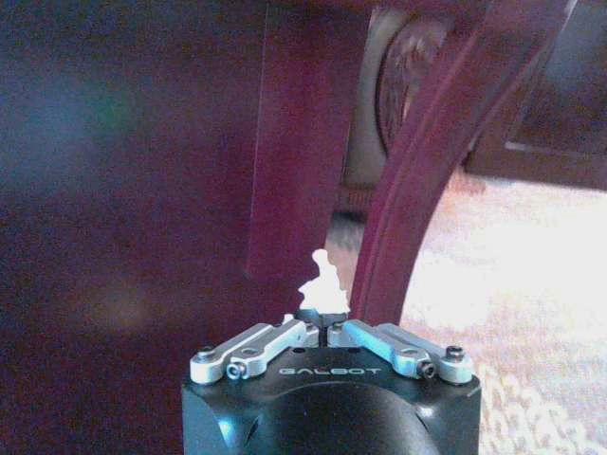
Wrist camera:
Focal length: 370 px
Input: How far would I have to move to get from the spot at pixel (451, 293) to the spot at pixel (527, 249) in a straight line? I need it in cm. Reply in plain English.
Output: In the real scene, the spot at pixel (451, 293) and the spot at pixel (527, 249) are separated by 46.8 centimetres, point to point.
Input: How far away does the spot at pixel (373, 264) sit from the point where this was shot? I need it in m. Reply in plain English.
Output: Along the camera's viewing axis, the spot at pixel (373, 264) is 0.426 metres out.
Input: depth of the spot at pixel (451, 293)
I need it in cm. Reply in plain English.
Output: The spot at pixel (451, 293) lies at roughly 104.2 centimetres from the camera.
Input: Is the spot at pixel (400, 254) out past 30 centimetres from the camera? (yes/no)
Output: yes
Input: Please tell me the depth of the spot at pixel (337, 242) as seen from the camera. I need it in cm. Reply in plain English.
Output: From the viewpoint of this photo, the spot at pixel (337, 242) is 120.5 centimetres away.
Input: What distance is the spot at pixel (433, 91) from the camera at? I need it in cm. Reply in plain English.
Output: From where the picture was taken, the spot at pixel (433, 91) is about 31.1 centimetres away.
